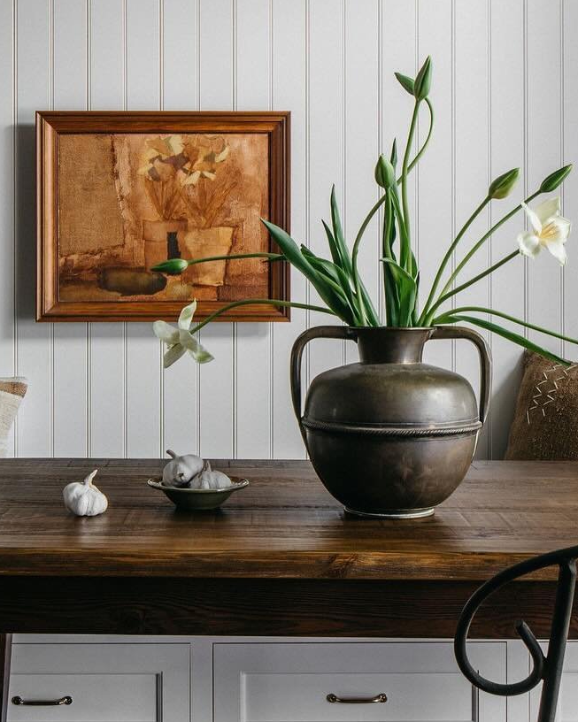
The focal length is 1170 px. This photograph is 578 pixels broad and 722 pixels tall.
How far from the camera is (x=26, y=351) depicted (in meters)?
3.07

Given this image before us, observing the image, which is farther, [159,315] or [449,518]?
[159,315]

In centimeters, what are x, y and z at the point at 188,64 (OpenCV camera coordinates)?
(-27, -78, 304)

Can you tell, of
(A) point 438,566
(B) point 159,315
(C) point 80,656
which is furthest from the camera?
(B) point 159,315

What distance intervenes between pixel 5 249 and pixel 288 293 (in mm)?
756

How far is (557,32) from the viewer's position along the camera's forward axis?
3.11m

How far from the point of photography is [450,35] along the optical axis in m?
3.09

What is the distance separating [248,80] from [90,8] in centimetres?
46

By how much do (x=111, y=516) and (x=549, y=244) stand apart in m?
0.76

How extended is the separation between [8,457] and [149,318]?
2.08ft

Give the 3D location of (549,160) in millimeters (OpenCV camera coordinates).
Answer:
(691, -536, 3130)

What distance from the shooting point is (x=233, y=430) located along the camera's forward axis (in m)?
3.12

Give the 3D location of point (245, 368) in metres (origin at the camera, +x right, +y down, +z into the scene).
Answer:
(-0.12, 0.02, 3.12)

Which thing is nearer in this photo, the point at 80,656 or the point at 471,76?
the point at 80,656

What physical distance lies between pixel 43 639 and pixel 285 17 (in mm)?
1669

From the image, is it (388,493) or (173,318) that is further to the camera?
(173,318)

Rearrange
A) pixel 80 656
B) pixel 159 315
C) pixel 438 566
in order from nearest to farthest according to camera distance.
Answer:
1. pixel 438 566
2. pixel 80 656
3. pixel 159 315

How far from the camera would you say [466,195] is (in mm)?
3132

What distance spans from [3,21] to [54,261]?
65cm

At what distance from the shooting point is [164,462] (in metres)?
2.13

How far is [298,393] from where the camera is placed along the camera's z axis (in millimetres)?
1760

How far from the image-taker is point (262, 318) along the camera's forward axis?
3.08m

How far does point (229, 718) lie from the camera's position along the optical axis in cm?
261
